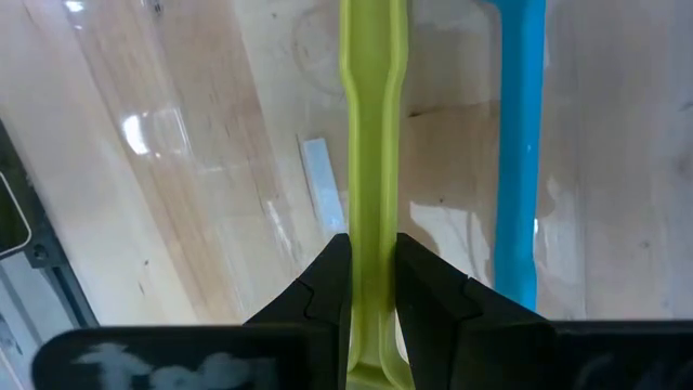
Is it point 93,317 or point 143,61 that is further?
point 93,317

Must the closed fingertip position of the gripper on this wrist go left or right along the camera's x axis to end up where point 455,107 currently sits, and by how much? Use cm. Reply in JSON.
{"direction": "right", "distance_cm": 2.8}

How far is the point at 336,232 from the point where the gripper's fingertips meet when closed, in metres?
0.043

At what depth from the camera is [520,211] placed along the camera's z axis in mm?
118

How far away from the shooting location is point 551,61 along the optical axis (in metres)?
0.113

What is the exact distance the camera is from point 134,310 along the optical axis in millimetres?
193

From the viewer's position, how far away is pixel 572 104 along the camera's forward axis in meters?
0.115

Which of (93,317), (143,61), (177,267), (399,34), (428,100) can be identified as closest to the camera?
(399,34)

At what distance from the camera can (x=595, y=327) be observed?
0.035 m

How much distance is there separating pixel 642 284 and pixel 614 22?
9.3 cm

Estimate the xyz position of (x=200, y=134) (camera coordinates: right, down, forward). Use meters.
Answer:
(-0.062, -0.025, 0.151)

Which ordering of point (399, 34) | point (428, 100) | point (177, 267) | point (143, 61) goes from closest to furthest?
point (399, 34), point (428, 100), point (143, 61), point (177, 267)

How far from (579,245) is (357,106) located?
98 millimetres

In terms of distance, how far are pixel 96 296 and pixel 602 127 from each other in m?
0.253

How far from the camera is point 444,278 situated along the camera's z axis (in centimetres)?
7.4

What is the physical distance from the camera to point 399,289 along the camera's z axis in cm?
9.3

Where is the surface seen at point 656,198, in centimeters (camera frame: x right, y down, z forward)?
(10.6, 0.2, 11.8)

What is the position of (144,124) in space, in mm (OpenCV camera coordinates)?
(-89, -31, 155)

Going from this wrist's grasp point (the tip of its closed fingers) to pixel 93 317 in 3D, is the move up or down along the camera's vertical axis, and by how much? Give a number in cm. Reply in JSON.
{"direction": "down", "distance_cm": 5.5}

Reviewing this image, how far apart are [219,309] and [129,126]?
0.098 metres

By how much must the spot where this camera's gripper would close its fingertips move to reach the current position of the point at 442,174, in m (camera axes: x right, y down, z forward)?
(0.026, -0.025, 0.023)

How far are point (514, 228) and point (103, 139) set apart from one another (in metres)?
0.181

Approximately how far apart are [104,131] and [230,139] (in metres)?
0.065

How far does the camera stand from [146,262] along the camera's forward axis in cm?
18.0

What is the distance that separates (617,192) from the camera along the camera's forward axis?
121mm

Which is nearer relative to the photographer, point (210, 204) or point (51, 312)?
point (210, 204)

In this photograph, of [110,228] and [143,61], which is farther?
[110,228]
